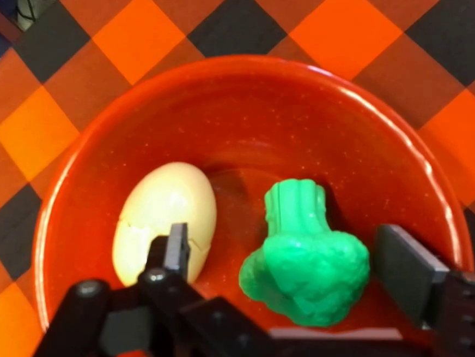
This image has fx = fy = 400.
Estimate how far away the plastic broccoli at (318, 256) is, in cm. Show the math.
True size: about 3.9 cm
Opposite edges: (265, 239), (369, 273)
Size in pixels = sqrt((369 - 265)^2 + (273 - 239)^2) = 109 px
Distance from the camera = focal length * true size / size in pixels = 400 * 3.9 / 109 = 14.3 cm
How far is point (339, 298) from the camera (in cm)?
14.5
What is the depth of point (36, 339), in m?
0.218
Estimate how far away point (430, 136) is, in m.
0.191
